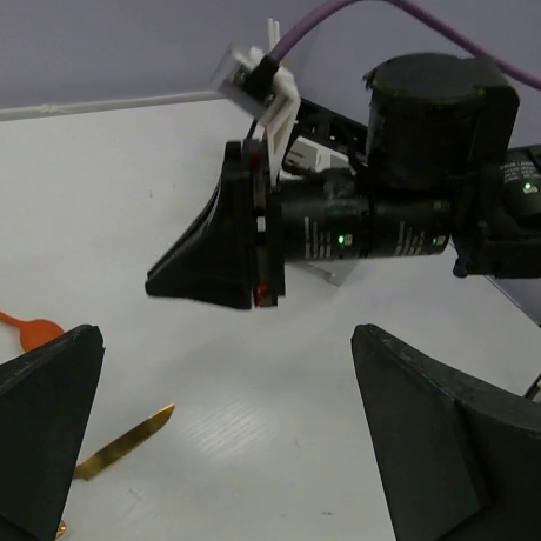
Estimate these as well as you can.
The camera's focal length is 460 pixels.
The horizontal offset in the image from the tool tip to the thin utensil @ (35, 332) is 19.1 centimeters left.
Relative to the camera, the thin utensil @ (35, 332) sits at a depth of 43.3 centimeters.
